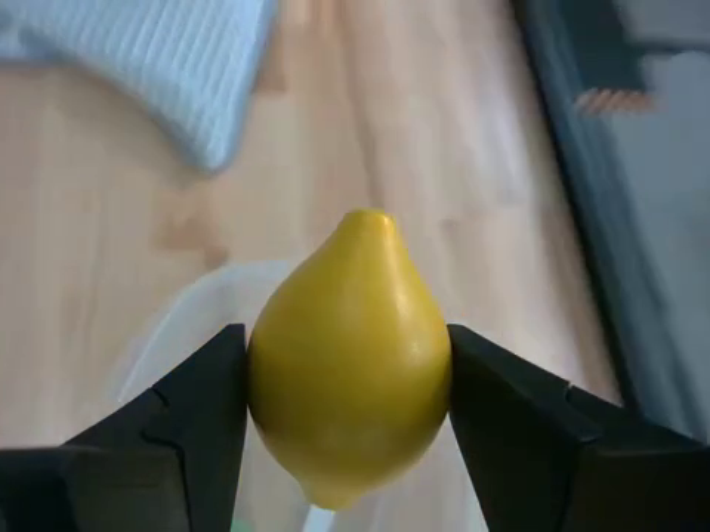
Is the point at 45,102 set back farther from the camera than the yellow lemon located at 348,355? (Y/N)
Y.

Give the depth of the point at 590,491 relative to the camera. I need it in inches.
2.5 in.

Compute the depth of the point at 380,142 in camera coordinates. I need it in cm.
30.3 cm.

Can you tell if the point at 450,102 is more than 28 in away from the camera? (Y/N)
N.

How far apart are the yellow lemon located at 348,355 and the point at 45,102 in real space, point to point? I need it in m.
0.243 m.

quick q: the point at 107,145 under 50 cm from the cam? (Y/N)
Y.

